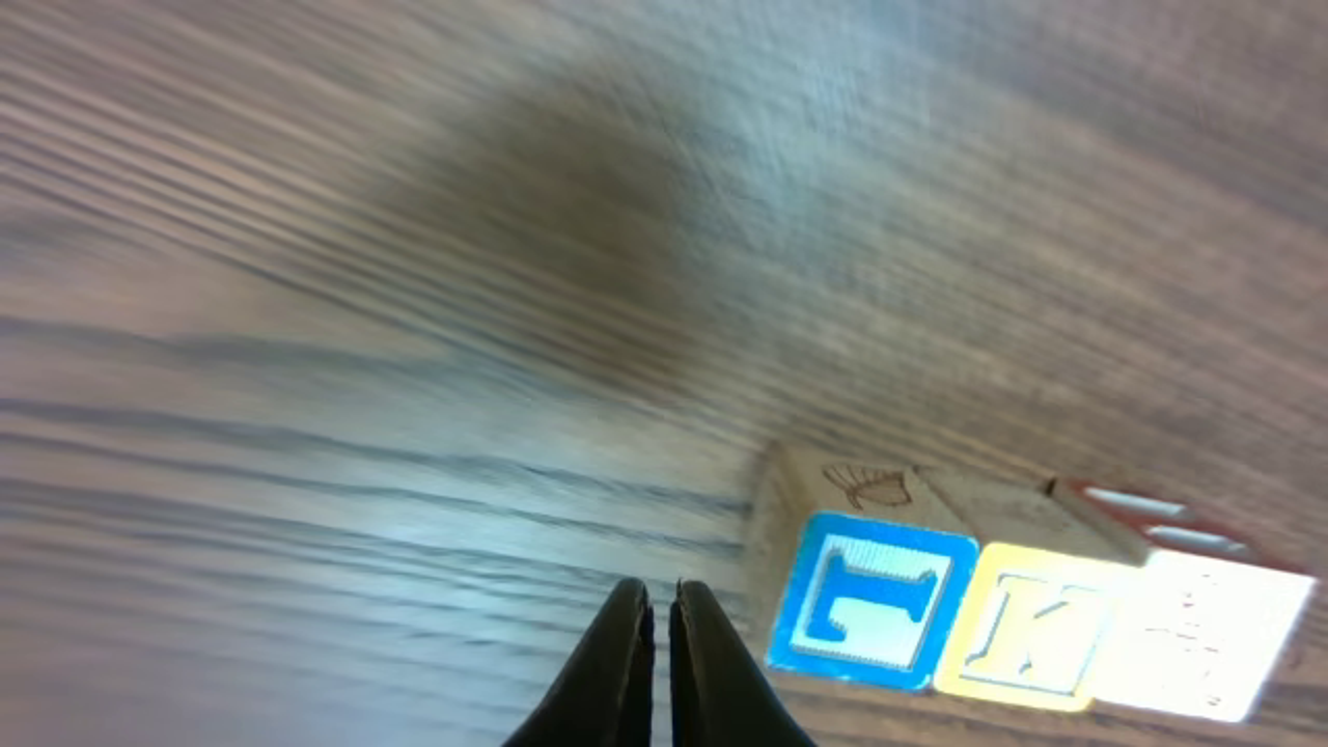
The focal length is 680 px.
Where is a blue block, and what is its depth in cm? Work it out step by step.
Location: (882, 573)
Edges: (787, 586), (954, 618)
Apparent size = sqrt((954 - 787)^2 + (618 - 586)^2) = 170 px
Real size: about 2.9 cm
Distance = focal length * real size / apparent size = 680 * 2.9 / 170 = 11.6 cm
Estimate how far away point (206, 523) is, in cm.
13.5
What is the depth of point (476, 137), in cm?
11.9
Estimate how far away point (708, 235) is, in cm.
12.4
